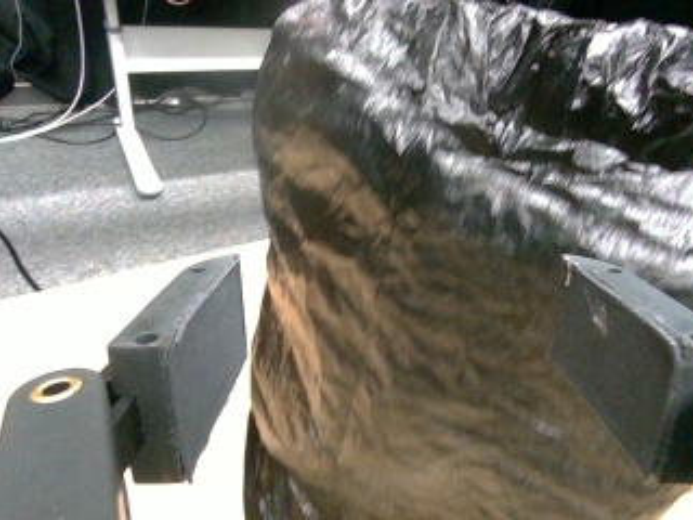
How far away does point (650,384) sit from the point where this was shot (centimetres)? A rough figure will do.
7 centimetres.
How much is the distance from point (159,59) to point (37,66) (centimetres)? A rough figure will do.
40 centimetres.
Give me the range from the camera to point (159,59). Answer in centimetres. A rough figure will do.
159 centimetres.
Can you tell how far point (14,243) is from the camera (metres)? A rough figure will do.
1.24 metres.
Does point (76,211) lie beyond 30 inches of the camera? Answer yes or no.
Yes.
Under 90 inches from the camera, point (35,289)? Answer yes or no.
Yes.
